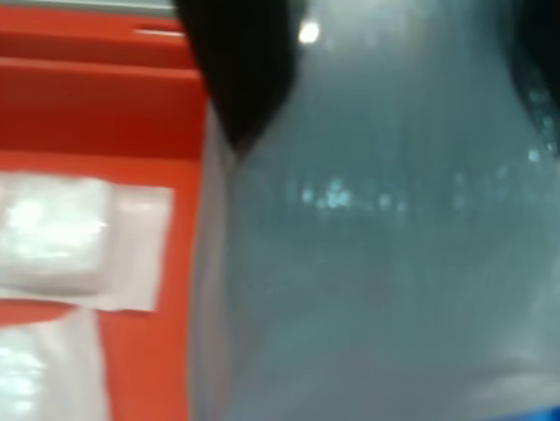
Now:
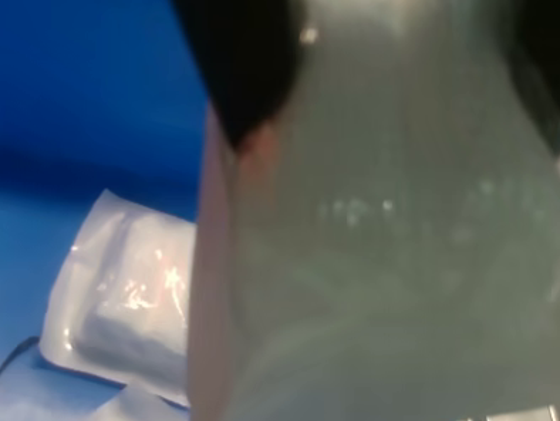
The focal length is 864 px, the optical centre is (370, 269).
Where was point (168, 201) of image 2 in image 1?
out of view
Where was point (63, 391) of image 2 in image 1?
out of view
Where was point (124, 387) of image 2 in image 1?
out of view
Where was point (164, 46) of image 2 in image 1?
out of view
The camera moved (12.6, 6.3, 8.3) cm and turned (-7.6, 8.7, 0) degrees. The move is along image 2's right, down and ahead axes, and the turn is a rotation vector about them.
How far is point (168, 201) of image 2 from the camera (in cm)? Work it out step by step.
Same point in image 1: out of view, so can't triangulate
Depth by eye ≈ 34.8 cm
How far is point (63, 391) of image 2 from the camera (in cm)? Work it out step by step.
Same point in image 1: out of view, so can't triangulate
Depth by eye ≈ 30.4 cm
